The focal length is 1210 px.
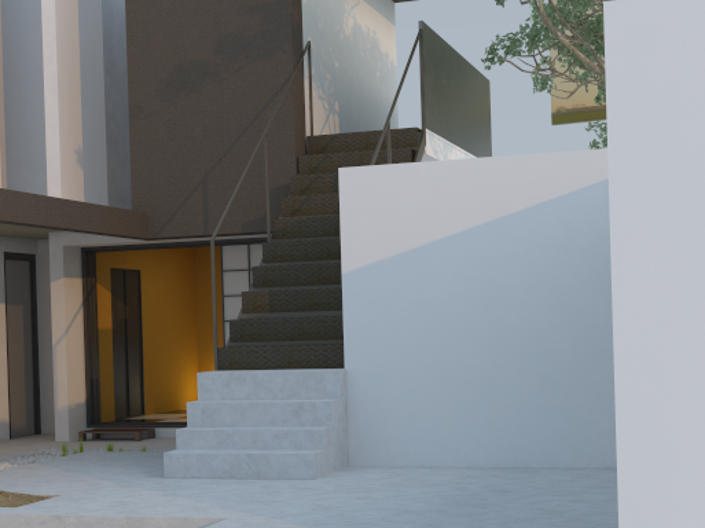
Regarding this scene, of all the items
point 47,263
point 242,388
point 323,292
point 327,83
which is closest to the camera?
point 242,388

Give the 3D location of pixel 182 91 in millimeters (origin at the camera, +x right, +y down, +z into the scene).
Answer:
(-1661, -1678, 11972)

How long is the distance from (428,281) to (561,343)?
3.53 feet

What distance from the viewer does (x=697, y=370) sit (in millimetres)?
4442

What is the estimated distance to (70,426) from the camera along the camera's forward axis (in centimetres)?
1263

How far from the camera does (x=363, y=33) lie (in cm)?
1385

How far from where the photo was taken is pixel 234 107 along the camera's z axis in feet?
38.7

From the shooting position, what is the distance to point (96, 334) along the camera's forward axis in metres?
13.2

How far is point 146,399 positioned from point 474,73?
5364 mm

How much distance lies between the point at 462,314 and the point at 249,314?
208 cm

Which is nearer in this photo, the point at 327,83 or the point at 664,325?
the point at 664,325

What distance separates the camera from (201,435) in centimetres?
884

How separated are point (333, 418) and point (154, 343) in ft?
20.2

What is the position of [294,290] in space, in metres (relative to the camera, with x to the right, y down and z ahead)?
(-0.47, 0.22, 9.99)

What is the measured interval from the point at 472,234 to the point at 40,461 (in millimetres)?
4154

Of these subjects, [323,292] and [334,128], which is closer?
[323,292]

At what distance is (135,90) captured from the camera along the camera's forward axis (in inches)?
478

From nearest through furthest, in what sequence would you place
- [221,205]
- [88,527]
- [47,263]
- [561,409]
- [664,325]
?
1. [664,325]
2. [88,527]
3. [561,409]
4. [221,205]
5. [47,263]

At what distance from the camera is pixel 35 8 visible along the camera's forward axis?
45.4 ft

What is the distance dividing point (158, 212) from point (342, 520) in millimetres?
6073

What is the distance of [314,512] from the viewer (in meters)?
6.87

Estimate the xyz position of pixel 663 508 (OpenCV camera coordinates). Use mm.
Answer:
(1155, 906, 4456)

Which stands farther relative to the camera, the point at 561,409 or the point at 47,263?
the point at 47,263
